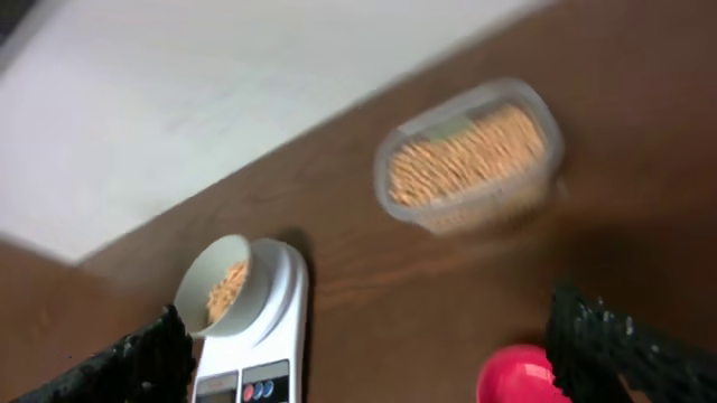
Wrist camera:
Input: tcp to the scale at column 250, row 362 along the approach axis, how far
Roughly is fine.
Output: about 21 cm
Input: Please report the distance between the lens and the bowl at column 227, row 252. Roughly is fine.
Output: about 45 cm
Input: gripper cam: up or down to line up with the scale?
Output: down
